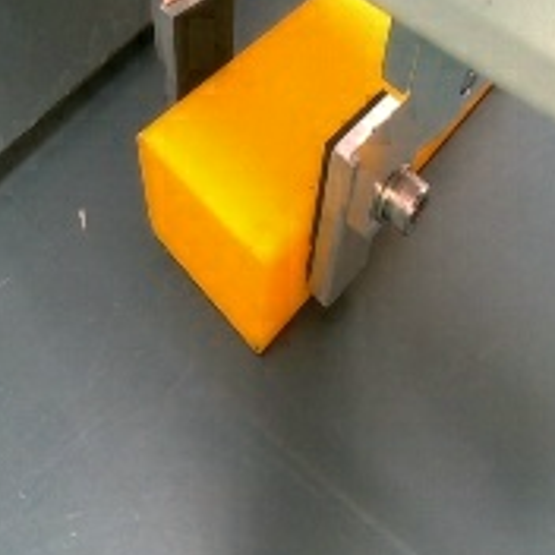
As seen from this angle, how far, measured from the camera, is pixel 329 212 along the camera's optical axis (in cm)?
12.1

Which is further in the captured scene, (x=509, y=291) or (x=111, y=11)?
(x=111, y=11)

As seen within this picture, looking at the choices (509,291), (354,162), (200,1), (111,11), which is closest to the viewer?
(354,162)

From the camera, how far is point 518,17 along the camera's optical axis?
0.216 ft

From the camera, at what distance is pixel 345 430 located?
5.18 inches

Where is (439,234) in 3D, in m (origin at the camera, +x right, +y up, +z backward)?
(0.052, 0.010, -0.165)

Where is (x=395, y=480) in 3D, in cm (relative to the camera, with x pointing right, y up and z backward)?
(3.0, -3.9, -12.6)

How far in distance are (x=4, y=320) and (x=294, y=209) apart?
9.1 centimetres

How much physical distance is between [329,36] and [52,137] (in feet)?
0.340

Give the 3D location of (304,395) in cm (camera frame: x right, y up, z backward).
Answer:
(0.7, -2.4, -13.6)

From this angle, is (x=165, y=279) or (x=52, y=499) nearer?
(x=52, y=499)

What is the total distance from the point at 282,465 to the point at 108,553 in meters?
0.046

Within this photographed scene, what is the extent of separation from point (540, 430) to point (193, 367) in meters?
0.093

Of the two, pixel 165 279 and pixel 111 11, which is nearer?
pixel 165 279

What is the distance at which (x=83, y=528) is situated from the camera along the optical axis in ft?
0.379

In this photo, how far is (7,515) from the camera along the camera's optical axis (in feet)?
0.379

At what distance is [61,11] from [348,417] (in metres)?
0.148

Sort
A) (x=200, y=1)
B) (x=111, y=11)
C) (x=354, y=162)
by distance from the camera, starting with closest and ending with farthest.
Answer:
(x=354, y=162) < (x=200, y=1) < (x=111, y=11)

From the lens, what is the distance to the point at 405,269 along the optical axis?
158mm

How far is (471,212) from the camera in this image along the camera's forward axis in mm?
170

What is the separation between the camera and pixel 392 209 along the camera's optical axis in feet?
0.376

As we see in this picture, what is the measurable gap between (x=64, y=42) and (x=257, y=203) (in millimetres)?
104

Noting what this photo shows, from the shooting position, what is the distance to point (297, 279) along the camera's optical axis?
135 mm
